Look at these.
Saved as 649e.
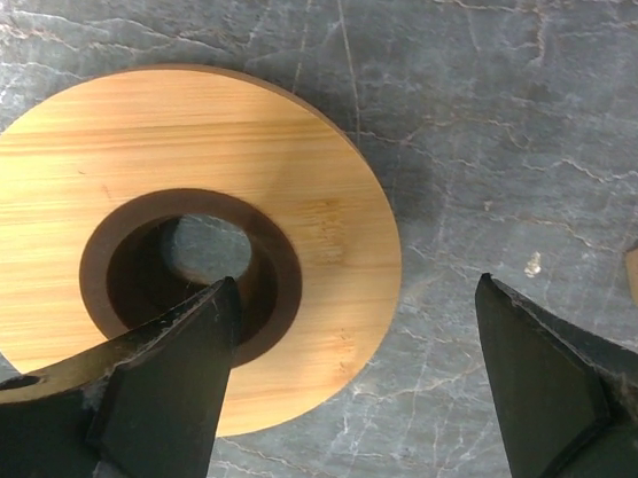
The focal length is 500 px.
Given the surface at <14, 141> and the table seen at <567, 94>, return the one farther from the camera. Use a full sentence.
Comparing the surface at <14, 141> with the table seen at <567, 94>, the object at greater depth is the table seen at <567, 94>.

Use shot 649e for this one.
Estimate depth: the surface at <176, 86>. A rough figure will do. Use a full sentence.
Looking through the camera, the surface at <176, 86> is about 121 mm away.

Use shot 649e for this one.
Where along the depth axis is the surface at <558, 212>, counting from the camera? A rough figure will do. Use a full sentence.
The camera sees the surface at <558, 212> at a depth of 172 mm.

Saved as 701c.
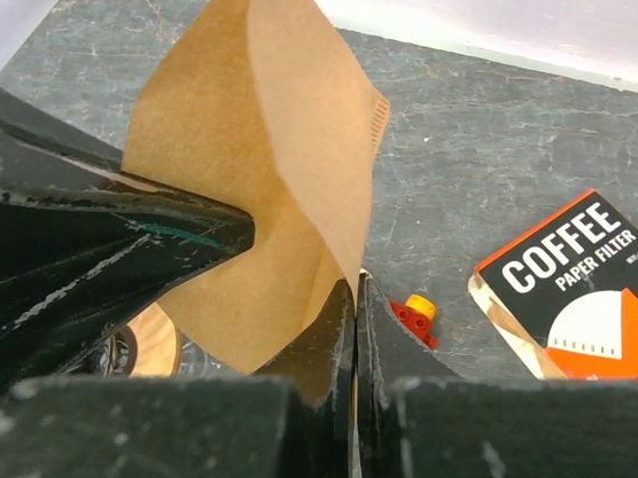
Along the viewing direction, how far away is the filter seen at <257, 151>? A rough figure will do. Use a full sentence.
In camera coordinates, the filter seen at <257, 151> has a depth of 123 mm.

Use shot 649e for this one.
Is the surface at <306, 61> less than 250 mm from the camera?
yes

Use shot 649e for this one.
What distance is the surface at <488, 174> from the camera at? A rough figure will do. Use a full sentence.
From the lens, the surface at <488, 174> is about 164 mm away.

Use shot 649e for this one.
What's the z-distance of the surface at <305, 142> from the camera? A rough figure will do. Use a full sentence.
In camera coordinates, the surface at <305, 142> has a depth of 128 mm.

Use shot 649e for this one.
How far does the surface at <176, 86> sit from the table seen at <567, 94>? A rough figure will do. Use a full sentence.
Going straight from the table seen at <567, 94> to the surface at <176, 86> covers 119 mm.

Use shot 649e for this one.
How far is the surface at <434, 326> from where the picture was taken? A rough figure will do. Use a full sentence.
The surface at <434, 326> lies at roughly 190 mm from the camera.

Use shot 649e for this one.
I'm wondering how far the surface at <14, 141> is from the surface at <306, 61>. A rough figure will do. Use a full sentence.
distance from the surface at <306, 61> to the surface at <14, 141> is roughly 77 mm

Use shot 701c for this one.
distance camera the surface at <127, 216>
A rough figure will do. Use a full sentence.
The estimated depth of the surface at <127, 216> from the camera is 113 mm.

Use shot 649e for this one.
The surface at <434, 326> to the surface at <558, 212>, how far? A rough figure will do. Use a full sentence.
A straight line from the surface at <434, 326> to the surface at <558, 212> would be 63 mm long.

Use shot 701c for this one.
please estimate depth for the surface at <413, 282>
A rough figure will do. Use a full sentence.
Judging by eye, the surface at <413, 282> is 457 mm from the camera.

